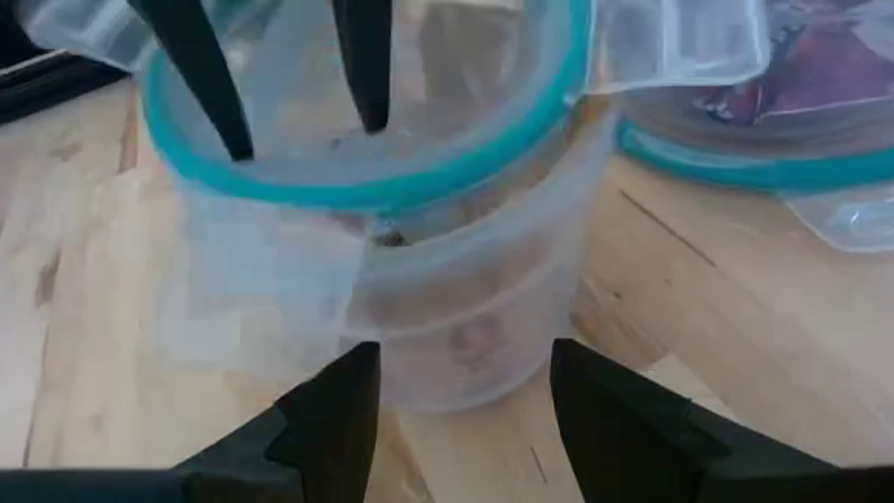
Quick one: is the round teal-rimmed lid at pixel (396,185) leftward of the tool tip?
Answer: yes
